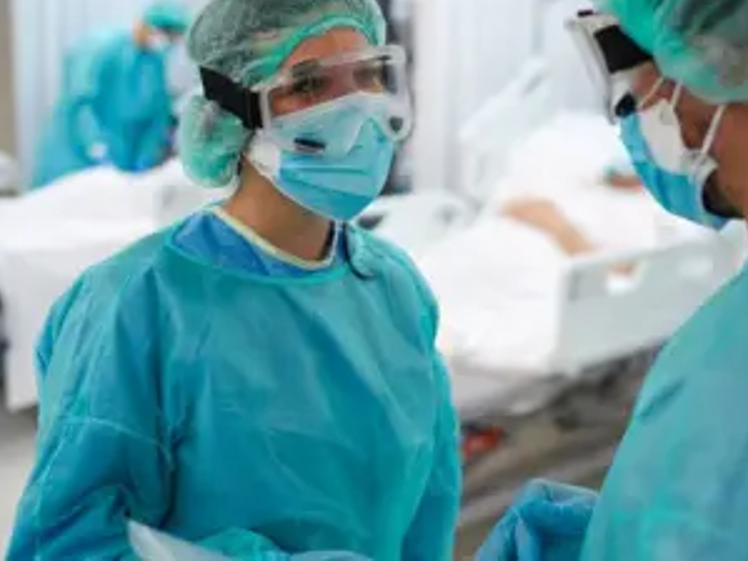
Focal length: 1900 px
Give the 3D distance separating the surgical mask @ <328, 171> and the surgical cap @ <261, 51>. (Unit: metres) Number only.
0.16
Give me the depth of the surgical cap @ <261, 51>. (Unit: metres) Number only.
2.13
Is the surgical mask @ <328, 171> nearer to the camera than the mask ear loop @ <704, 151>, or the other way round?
mask ear loop
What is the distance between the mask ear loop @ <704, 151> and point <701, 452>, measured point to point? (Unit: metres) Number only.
0.27
